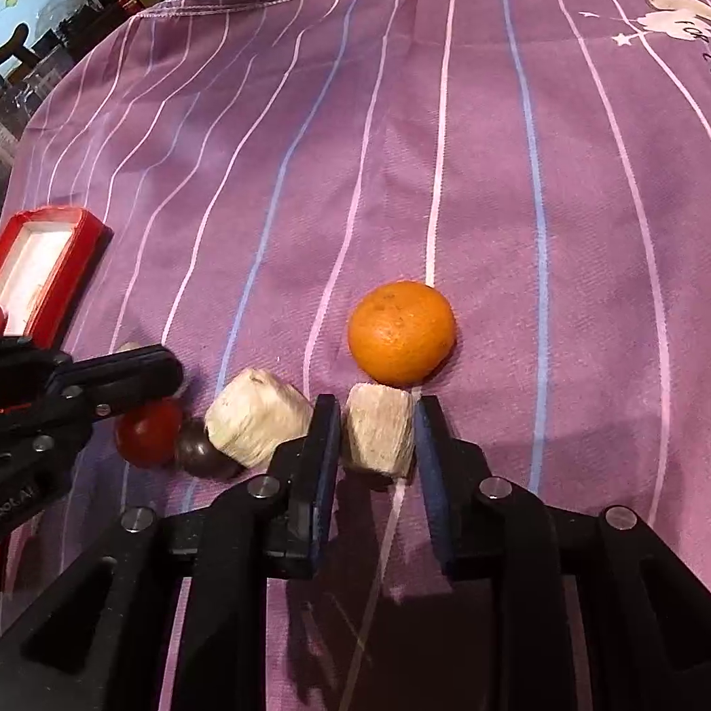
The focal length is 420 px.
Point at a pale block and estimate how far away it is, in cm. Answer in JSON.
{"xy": [379, 432], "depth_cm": 11.6}
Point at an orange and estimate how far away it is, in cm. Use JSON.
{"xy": [401, 331], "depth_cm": 12.3}
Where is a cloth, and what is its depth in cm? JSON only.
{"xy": [583, 170], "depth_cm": 15.7}
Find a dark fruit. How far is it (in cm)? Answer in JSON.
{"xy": [203, 449], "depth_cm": 13.4}
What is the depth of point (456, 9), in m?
0.26
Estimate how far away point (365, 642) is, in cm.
10.2
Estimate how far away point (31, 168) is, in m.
0.34
